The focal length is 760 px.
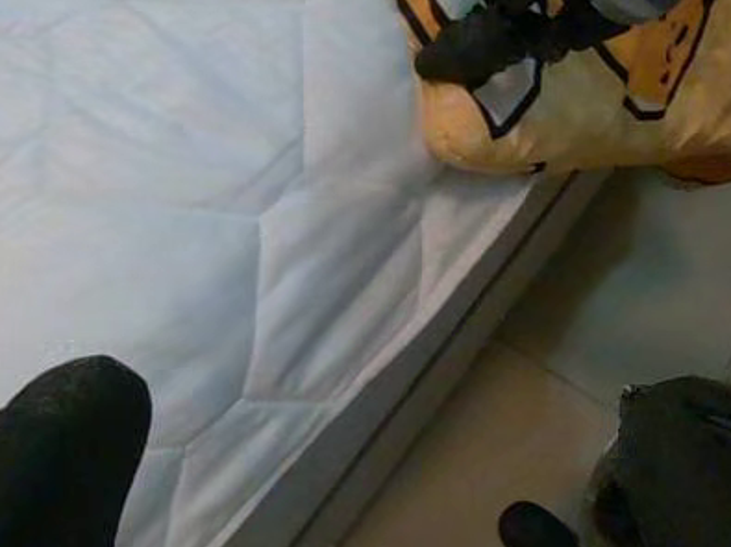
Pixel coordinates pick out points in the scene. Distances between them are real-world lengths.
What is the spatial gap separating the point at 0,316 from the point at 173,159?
0.10 metres

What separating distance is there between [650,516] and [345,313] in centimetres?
28.6

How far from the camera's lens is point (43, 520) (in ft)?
0.22

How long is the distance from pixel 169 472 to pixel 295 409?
0.237 feet

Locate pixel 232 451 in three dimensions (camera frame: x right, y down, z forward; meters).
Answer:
(-0.061, 0.082, 0.339)

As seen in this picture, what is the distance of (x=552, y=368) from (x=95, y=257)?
0.68 meters

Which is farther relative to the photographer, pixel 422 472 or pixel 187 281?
pixel 422 472

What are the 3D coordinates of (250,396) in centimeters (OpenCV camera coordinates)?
(-5.2, 5.6, 34.0)

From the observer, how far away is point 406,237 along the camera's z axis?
397 millimetres

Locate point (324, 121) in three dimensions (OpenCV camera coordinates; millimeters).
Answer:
(-19, -71, 363)

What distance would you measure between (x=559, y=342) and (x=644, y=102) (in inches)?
19.12

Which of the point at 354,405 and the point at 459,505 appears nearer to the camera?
the point at 354,405

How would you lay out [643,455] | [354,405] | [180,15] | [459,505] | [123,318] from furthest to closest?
1. [459,505]
2. [354,405]
3. [180,15]
4. [123,318]
5. [643,455]

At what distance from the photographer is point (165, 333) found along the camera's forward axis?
312mm

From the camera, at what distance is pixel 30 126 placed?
333 millimetres

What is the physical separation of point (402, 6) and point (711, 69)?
23.7 centimetres

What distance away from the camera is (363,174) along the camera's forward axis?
37.0 centimetres

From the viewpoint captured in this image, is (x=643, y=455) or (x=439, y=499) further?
(x=439, y=499)

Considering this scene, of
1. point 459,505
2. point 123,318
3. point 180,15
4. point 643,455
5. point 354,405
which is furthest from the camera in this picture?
point 459,505

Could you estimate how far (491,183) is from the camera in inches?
16.76

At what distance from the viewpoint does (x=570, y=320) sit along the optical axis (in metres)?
0.93

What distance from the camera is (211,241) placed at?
1.082 feet

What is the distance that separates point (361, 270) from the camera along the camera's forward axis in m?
0.38
